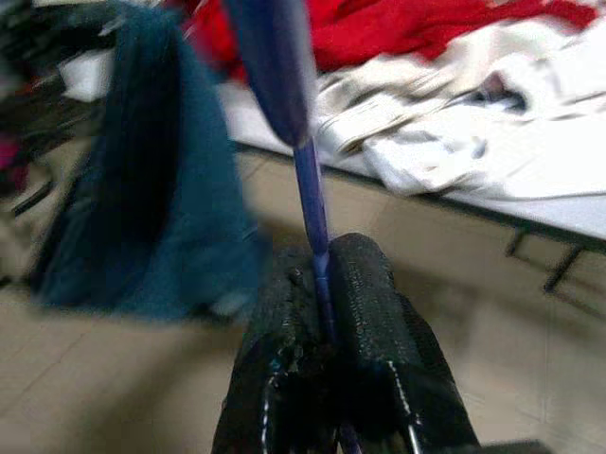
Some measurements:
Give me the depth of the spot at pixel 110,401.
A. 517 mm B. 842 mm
B
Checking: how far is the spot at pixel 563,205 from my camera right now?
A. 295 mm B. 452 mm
A
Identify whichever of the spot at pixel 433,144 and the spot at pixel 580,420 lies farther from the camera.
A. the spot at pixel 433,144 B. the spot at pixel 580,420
B
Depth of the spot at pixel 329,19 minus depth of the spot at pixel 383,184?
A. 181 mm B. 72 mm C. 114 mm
C
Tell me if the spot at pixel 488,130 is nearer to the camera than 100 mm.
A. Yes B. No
B
